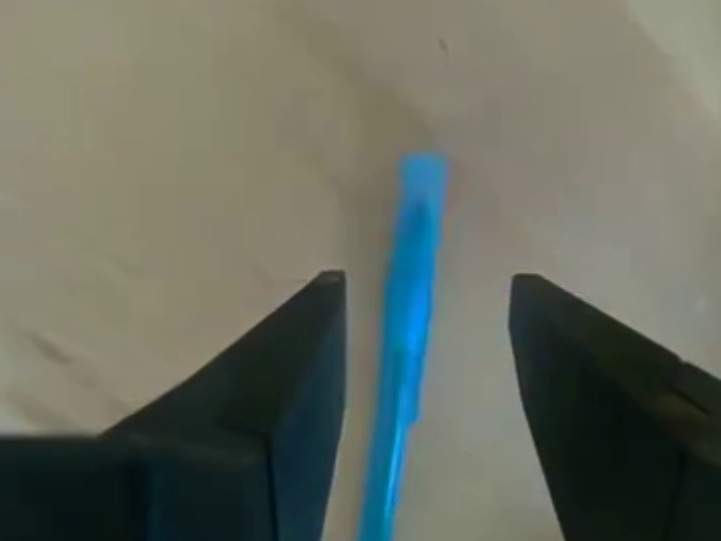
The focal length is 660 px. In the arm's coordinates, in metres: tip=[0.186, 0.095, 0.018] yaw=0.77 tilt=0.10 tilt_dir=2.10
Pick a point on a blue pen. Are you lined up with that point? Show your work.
Blue pen: at (412, 302)
Going straight down, the gripper lands at: (416, 241)
Error right in the image ≈ -0.001 m
Error up in the image ≈ -0.013 m
Image right, in the arm's axes = (cos(yaw), sin(yaw)) = (cos(0.77), sin(0.77)) = (0.718, 0.696)
Image up, in the arm's axes = (-sin(yaw), cos(yaw)) = (-0.696, 0.718)
Move = error right × image right + error up × image up = -0.001 × (0.718, 0.696) + (-0.013) × (-0.696, 0.718) = (0.008, -0.010) m
New position = tip + move = (0.186, 0.095) + (0.008, -0.010) = (0.194, 0.085) m
Length of the move = √(0.008² + (-0.010)²) = 0.013 m
Lined up (within 0.02 m)? 0.013 < 0.02, so yes
